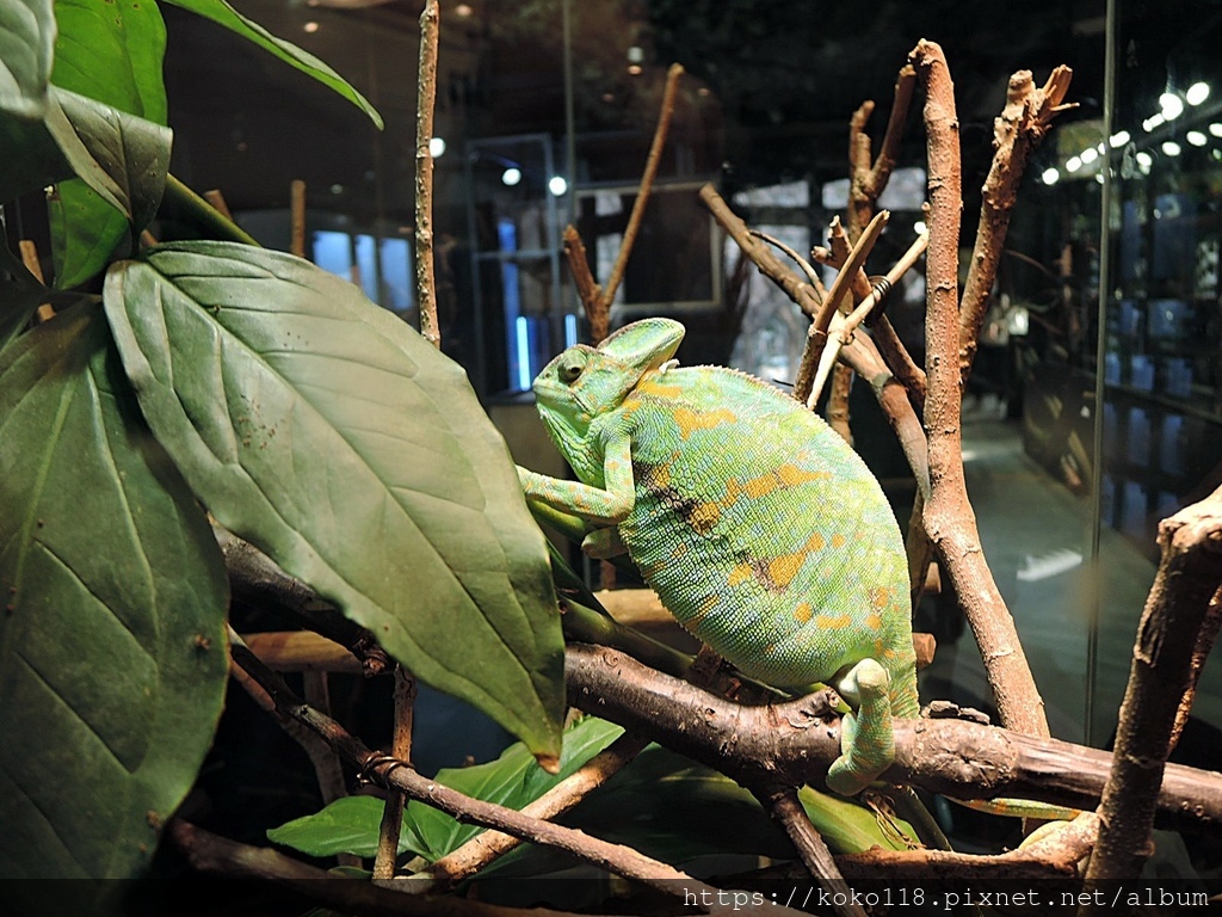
Would you say the large green leaf at (350, 466) or the thin twig at (949, 417) is farther from the camera? Reply in plain English.
Answer:
Of the two, the large green leaf at (350, 466) and the thin twig at (949, 417), the farther is the thin twig.
how far between the thin twig at (949, 417) and the large green leaf at (350, 466)
Reply in plain English.
Answer:
The thin twig at (949, 417) and the large green leaf at (350, 466) are 18.7 cm apart.
Please tell me the depth of point (488, 492) as seen from the camera. Reply in plain English.
Answer:
The distance between the lens and point (488, 492) is 21.2 cm.
